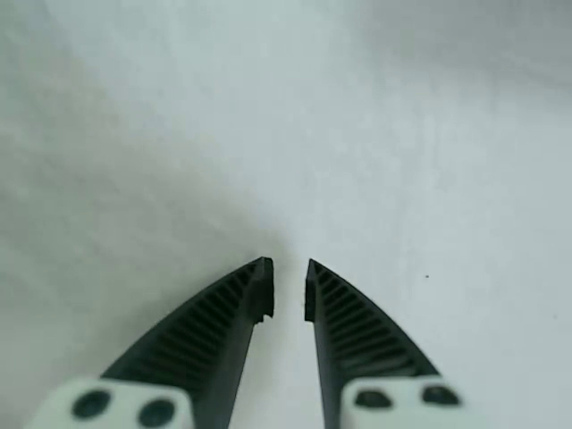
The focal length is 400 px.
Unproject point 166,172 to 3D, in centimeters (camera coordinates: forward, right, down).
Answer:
(12.5, -4.0, -1.3)

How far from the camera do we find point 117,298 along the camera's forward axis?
0.405ft

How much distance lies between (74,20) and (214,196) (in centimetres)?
6.6

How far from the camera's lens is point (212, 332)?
0.096 metres

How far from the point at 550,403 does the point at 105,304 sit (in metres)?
0.162

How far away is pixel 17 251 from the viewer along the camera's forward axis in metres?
0.119

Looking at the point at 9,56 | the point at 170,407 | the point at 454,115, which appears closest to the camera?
the point at 170,407

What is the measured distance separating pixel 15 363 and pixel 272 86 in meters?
0.115

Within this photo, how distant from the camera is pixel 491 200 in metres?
0.145

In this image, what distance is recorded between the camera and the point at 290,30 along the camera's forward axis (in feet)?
0.430

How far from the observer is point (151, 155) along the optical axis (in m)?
0.124

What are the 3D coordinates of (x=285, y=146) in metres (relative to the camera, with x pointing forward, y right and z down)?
(0.131, -0.003, -0.022)

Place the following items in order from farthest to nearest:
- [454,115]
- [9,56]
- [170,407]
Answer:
[454,115], [9,56], [170,407]

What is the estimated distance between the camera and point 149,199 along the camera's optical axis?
12.5 centimetres

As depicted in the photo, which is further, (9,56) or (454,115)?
(454,115)

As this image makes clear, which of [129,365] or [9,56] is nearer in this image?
[129,365]

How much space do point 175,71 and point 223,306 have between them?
7.3cm

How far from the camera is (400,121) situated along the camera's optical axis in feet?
0.453

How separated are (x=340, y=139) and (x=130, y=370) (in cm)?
9.1

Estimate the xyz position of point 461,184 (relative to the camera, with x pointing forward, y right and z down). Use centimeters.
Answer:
(14.3, 5.9, -1.1)

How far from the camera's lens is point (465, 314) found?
14.4 centimetres

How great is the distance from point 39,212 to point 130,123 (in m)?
0.037
